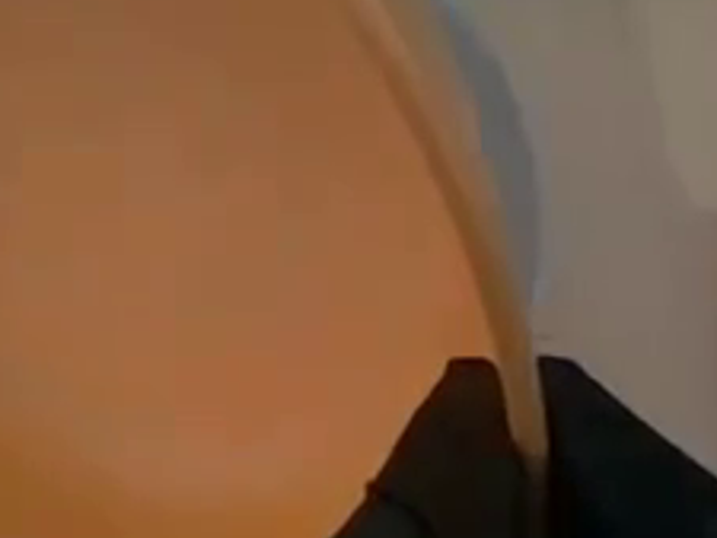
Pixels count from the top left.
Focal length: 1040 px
The photo places point (307, 100) at a depth of 12.6 centimetres.
The photo places point (27, 4) at a depth of 13.9 centimetres.
The camera is separated from point (568, 52) by 32.6 centimetres.
In this image, the depth of point (575, 141) is roughly 31.8 centimetres.
In this image, the depth of point (696, 141) is roughly 31.7 centimetres.
Measured from the camera, the farther of point (170, 205) and point (680, 128) is point (680, 128).
